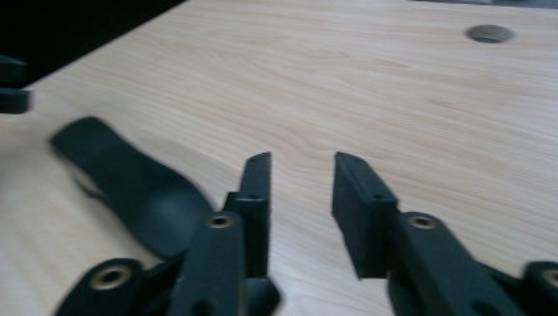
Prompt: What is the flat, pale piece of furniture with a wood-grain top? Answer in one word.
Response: Table

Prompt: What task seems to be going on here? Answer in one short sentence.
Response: A gripper seems to be moving in to pick up a long dark object.

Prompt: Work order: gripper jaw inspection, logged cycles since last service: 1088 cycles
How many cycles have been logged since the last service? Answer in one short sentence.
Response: The work order logs 1088 cycles since the last service.

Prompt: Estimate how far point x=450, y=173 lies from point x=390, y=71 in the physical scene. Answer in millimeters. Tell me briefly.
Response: The real-world distance between point x=390, y=71 and point x=450, y=173 is approximately 150 mm.

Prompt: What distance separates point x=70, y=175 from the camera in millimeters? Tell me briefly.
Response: The camera is separated from point x=70, y=175 by 281 mm.

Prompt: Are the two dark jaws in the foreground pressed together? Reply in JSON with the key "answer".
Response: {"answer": "no"}

